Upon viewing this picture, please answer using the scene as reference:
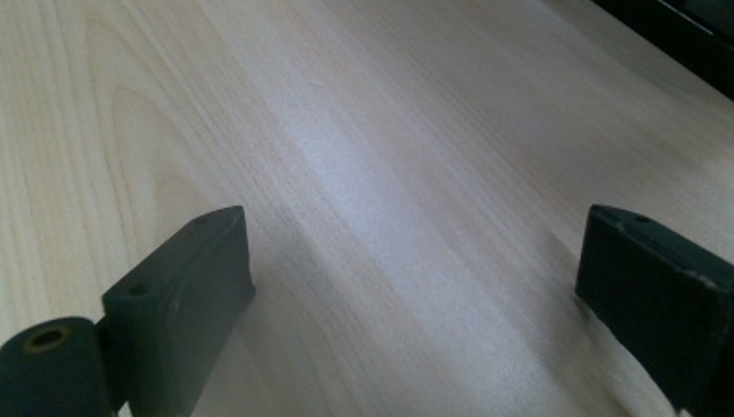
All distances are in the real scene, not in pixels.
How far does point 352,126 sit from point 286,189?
2.9 centimetres

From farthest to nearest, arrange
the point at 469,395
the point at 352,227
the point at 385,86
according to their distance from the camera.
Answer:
the point at 385,86 → the point at 352,227 → the point at 469,395

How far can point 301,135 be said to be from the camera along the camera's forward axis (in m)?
0.12

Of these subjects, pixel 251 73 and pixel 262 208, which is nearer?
pixel 262 208

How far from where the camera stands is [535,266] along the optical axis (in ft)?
0.34

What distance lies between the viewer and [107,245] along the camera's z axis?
110mm

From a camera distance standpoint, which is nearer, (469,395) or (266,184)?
(469,395)

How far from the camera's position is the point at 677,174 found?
0.11 metres

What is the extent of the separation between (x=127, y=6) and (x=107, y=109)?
5.3 centimetres

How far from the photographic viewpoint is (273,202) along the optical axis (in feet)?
0.38

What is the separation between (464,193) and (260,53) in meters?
0.09

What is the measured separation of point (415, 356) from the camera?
0.09 meters

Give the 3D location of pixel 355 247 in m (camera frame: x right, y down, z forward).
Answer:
(-0.003, 0.010, 0.107)

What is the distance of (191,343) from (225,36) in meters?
0.12

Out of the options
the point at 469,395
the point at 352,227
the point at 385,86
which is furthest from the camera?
the point at 385,86

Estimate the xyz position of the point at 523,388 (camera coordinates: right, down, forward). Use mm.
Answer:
(35, 40, 90)

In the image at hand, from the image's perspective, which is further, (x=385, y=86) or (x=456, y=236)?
(x=385, y=86)

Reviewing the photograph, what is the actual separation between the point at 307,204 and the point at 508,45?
9.1 cm

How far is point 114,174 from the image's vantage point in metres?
0.12

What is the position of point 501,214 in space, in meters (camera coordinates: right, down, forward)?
(0.037, 0.002, 0.110)

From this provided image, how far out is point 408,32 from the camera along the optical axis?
145 millimetres

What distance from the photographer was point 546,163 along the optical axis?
11.7cm
